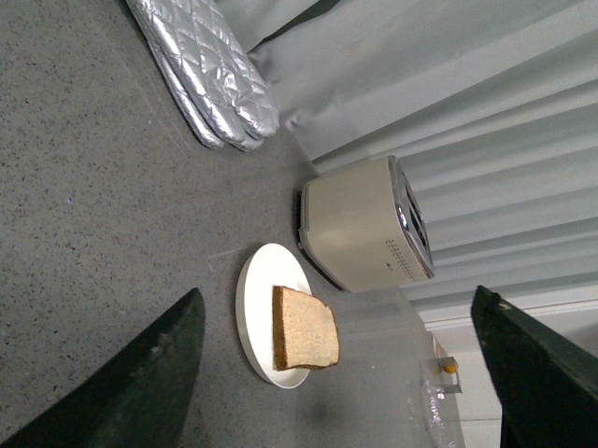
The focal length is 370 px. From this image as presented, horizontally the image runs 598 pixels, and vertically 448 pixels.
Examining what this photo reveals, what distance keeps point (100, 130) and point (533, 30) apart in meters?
0.59

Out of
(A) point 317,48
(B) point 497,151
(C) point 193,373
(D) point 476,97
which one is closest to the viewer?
(C) point 193,373

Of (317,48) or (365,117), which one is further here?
(365,117)

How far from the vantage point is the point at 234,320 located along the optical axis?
413mm

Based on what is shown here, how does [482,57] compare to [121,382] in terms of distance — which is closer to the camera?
[121,382]

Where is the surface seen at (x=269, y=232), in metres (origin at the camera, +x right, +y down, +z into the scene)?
(-0.042, 0.005, 0.539)

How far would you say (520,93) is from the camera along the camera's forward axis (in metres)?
0.61

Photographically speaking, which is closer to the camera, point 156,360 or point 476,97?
point 156,360

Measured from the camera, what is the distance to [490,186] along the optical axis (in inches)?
31.32

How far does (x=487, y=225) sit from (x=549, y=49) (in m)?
0.43

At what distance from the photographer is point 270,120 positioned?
52.3 centimetres

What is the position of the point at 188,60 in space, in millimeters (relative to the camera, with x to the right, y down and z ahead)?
(-117, -180, 393)

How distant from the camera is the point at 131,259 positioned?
0.31m

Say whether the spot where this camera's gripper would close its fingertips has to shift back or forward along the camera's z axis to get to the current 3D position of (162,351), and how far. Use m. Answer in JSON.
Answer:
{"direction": "back", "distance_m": 0.027}

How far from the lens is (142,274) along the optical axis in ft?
1.04

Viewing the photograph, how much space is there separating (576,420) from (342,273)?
568 mm

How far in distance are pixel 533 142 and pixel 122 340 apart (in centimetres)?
76.0

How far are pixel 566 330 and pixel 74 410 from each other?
1.30 metres

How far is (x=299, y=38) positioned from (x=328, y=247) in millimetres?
318

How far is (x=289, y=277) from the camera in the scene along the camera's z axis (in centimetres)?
53.6

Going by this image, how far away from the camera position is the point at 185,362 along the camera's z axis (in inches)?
3.36

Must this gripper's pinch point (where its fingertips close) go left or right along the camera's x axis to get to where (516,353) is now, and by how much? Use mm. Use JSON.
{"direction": "right", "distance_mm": 38}

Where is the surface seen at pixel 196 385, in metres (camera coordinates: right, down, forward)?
(-0.094, 0.143, 0.340)

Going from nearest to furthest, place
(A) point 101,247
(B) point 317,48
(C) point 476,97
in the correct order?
(A) point 101,247
(B) point 317,48
(C) point 476,97

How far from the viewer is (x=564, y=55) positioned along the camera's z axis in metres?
0.57

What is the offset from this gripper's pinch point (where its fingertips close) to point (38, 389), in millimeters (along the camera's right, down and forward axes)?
(-168, 79, 123)

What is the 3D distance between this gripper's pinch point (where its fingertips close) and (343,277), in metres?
0.55
